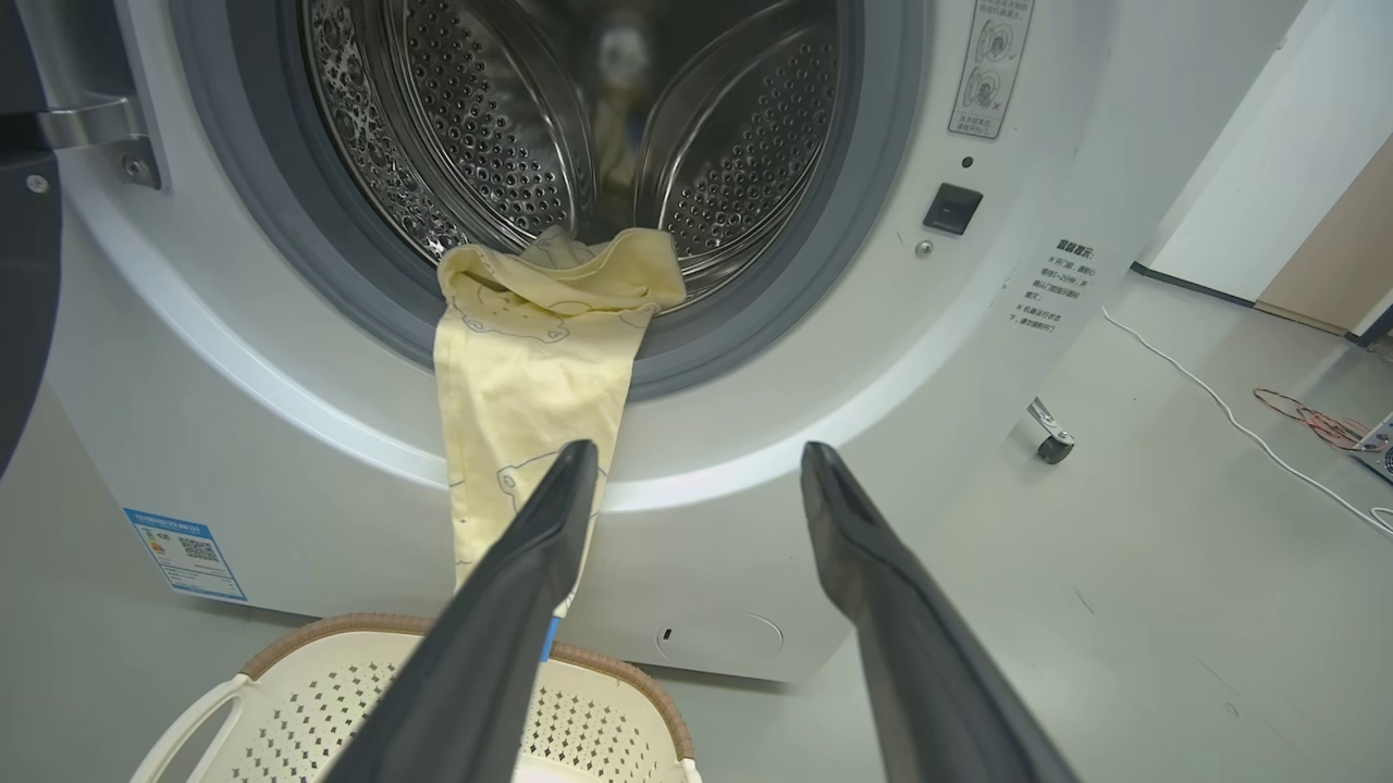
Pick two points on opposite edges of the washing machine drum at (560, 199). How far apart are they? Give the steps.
True size ≈ 31.6 cm
Edges: (244, 199), (883, 199)
Size in pixels = 883 − 244 = 639 px
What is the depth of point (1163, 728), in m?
0.60
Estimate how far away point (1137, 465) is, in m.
1.03
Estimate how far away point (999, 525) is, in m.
0.80
